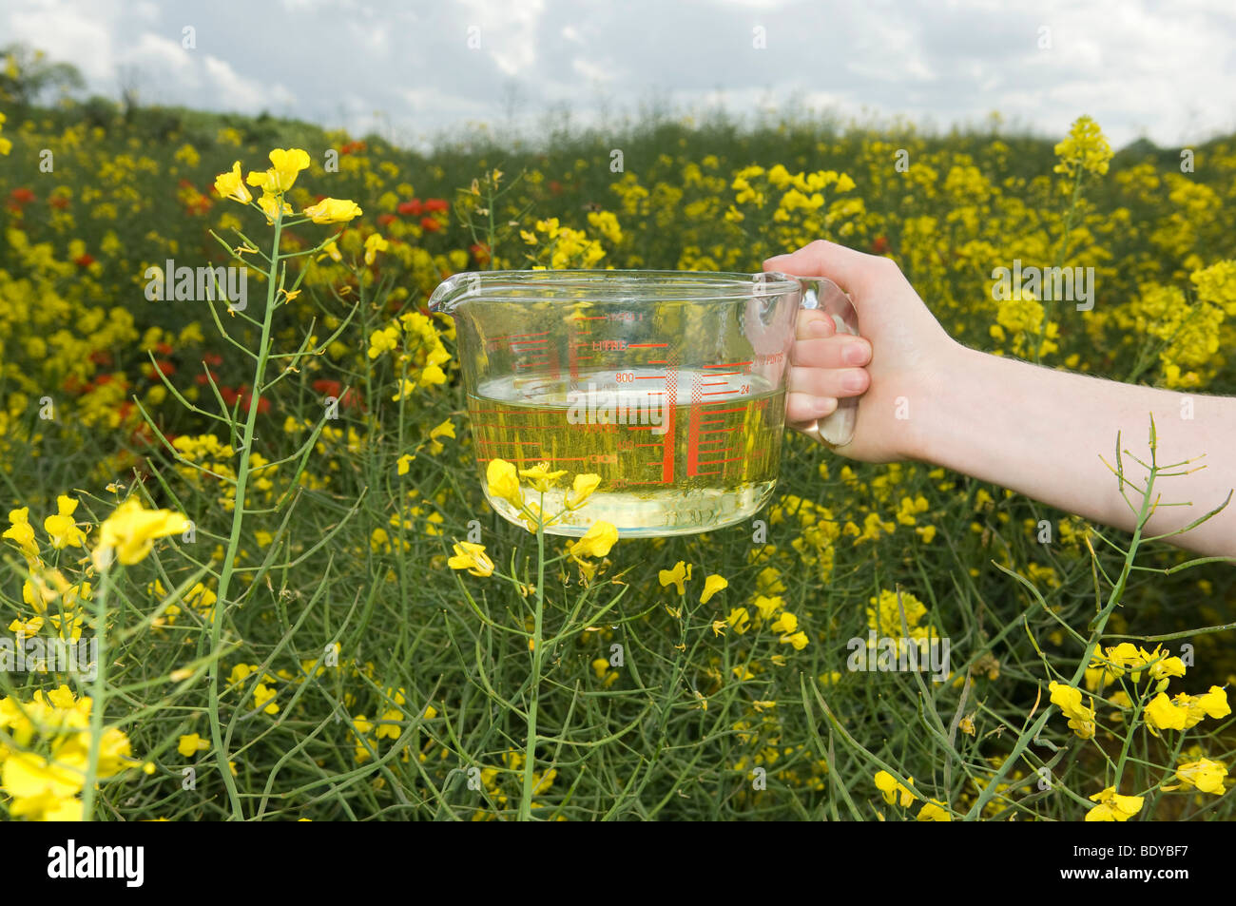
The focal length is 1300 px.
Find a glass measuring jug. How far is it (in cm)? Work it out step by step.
Pixel: (637, 386)
Opposite edges: (462, 371), (856, 408)
Apparent size = sqrt((856 - 462)^2 + (408 - 371)^2) = 396 px
Real size: about 16.5 cm
Depth = focal length * real size / apparent size = 1300 * 16.5 / 396 = 54.2 cm
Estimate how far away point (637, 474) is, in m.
0.537
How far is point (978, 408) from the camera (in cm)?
66.8
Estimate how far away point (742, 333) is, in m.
0.554
